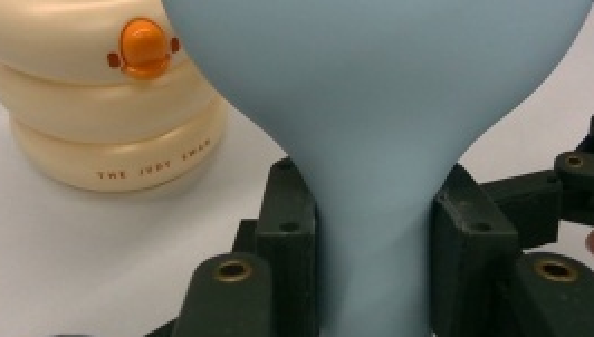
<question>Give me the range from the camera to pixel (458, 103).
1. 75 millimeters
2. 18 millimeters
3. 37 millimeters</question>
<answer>1.</answer>
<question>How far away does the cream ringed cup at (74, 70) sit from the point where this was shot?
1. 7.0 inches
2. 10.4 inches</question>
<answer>1.</answer>
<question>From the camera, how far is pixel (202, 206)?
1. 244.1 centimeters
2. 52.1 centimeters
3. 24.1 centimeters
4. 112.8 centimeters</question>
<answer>3.</answer>
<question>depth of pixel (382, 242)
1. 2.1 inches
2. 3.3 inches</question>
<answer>2.</answer>
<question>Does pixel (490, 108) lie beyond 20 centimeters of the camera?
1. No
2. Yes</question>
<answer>1.</answer>
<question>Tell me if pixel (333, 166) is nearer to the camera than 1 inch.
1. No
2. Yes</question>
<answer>1.</answer>
